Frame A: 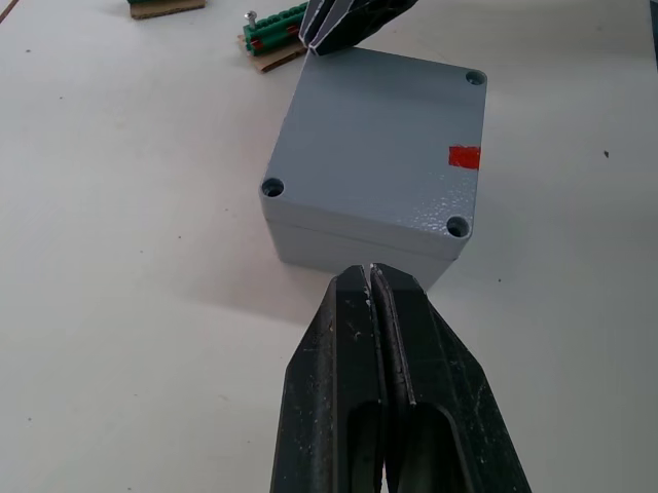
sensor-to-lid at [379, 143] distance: 0.141 m
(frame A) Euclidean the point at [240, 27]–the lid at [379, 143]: 0.160 m
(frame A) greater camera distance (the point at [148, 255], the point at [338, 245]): The point at [148, 255]
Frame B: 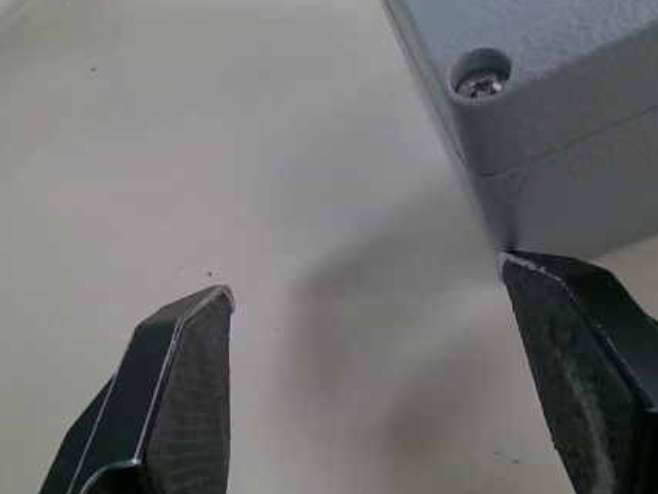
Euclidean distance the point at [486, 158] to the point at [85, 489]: 0.061 m
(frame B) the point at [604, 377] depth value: 0.068 m
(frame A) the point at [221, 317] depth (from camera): 0.175 m
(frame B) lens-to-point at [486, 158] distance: 0.079 m
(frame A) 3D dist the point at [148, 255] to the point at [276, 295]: 0.064 m
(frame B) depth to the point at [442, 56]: 0.076 m
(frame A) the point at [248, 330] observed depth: 0.173 m
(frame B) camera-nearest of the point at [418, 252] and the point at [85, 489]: The point at [85, 489]
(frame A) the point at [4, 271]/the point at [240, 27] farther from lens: The point at [240, 27]
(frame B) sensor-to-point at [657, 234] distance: 0.114 m
